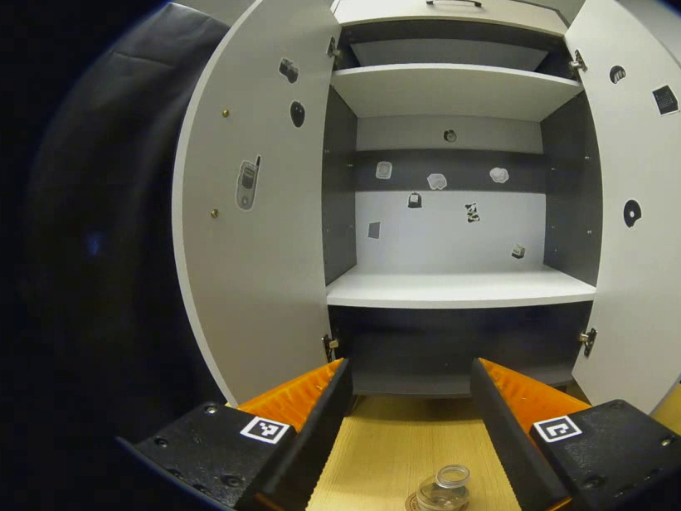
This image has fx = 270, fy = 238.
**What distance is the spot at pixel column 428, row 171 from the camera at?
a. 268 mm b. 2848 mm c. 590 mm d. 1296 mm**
c. 590 mm

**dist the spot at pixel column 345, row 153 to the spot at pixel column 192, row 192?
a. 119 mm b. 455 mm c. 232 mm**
b. 455 mm

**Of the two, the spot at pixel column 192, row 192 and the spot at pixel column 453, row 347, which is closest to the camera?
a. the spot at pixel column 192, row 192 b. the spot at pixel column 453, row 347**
a. the spot at pixel column 192, row 192

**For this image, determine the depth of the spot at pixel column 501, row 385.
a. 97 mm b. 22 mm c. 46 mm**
a. 97 mm

